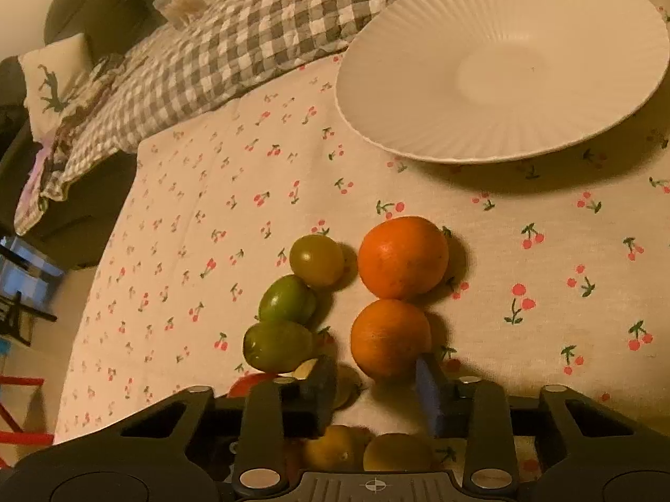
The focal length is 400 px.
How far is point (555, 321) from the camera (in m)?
0.156
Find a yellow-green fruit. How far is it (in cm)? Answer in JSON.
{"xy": [392, 450], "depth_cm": 14.5}
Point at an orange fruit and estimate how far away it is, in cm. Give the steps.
Location: (404, 257)
Edge pixels: (358, 257), (448, 257)
Apparent span = 448 − 358 = 90 px
Actual span ≈ 4.1 cm
Distance from the camera = focal length × actual span ÷ apparent span = 400 × 4.1 ÷ 90 = 18.2 cm
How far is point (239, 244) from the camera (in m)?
0.276
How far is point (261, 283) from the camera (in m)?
0.248
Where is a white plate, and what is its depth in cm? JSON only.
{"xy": [509, 61], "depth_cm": 22.9}
